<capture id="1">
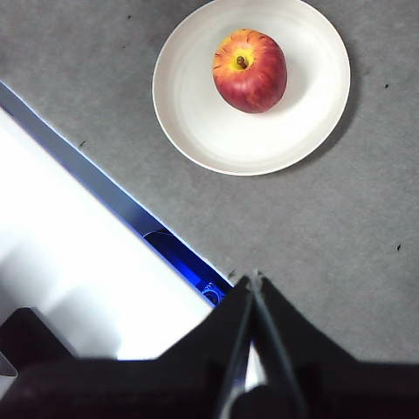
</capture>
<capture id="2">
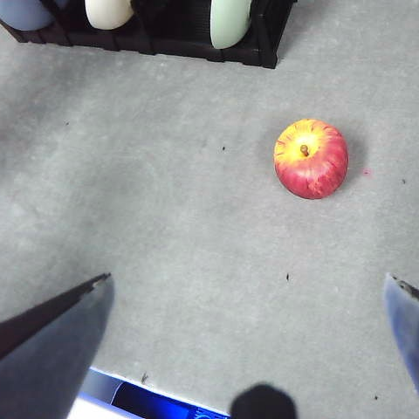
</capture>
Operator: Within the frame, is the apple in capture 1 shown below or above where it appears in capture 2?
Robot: above
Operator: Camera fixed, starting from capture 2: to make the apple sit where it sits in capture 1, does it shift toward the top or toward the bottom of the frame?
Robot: toward the top
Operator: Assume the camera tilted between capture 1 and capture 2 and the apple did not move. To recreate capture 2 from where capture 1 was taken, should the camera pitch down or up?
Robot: up
